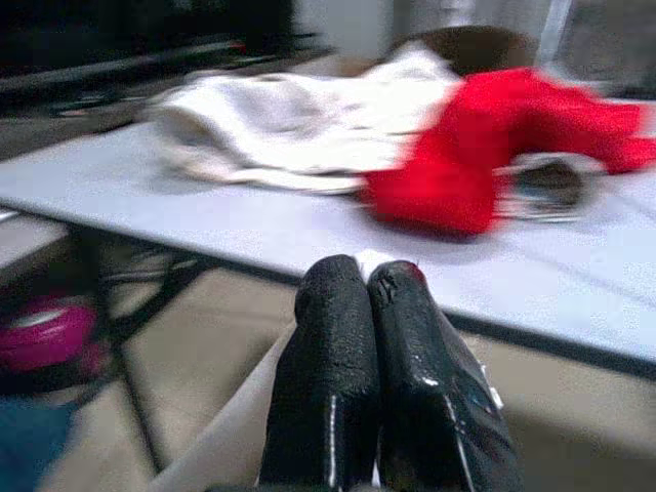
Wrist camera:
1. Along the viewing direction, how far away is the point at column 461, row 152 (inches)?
13.3 in
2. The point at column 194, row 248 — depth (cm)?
32.8 cm
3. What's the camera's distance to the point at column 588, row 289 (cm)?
27.0 cm
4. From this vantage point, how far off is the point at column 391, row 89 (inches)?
21.8 in
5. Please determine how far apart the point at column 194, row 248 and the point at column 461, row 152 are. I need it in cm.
22.6 cm
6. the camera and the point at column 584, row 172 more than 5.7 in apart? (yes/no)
Yes
